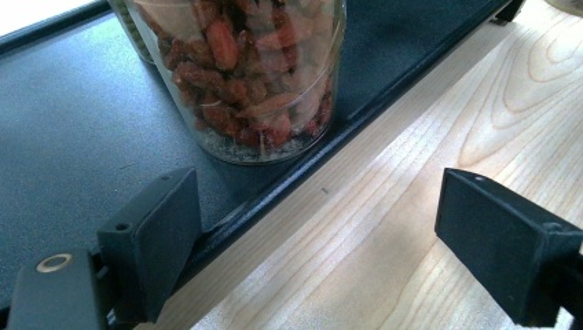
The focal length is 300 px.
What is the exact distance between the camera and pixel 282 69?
9.3 cm

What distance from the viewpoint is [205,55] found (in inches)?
3.44

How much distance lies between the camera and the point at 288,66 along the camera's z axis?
0.09 metres

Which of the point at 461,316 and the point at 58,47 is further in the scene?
the point at 58,47

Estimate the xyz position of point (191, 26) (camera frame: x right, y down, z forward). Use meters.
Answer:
(-0.027, -0.038, 0.081)

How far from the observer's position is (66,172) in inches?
5.05

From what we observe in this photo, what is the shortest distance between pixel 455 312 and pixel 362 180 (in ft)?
0.19

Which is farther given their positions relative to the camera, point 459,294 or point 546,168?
point 546,168

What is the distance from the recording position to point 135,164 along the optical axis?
12.9cm

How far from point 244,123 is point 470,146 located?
102 mm

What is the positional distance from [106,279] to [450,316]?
0.10m

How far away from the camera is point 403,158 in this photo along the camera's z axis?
0.13 meters

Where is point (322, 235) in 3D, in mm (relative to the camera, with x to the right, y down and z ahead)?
(12, 27, 115)

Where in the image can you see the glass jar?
[241,76]

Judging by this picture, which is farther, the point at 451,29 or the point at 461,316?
the point at 451,29

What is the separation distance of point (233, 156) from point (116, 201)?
0.166 ft

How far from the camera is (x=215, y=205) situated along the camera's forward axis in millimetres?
116

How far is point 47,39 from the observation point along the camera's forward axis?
0.608ft
